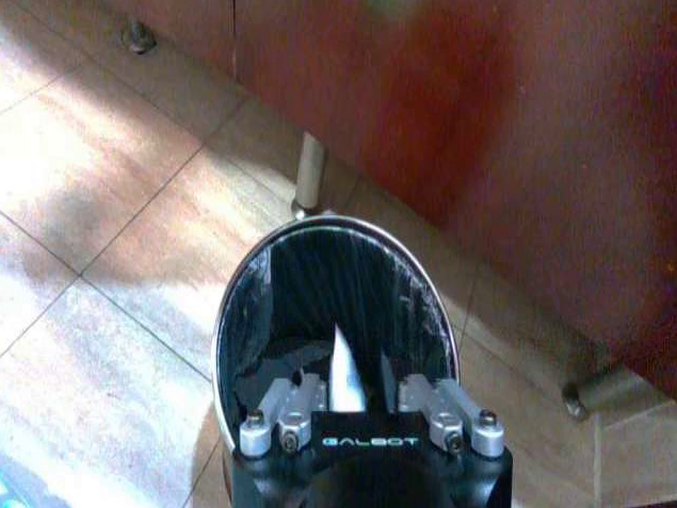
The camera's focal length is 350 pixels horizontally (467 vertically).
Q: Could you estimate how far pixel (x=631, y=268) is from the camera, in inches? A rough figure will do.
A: 16
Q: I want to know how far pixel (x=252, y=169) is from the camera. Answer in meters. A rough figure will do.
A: 0.72
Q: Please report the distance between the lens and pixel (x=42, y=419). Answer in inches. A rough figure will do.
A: 19
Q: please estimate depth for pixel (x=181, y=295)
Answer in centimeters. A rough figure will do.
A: 58
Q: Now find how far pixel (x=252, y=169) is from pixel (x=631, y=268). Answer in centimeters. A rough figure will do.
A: 63
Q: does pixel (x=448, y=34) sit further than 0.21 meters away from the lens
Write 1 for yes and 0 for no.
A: 1
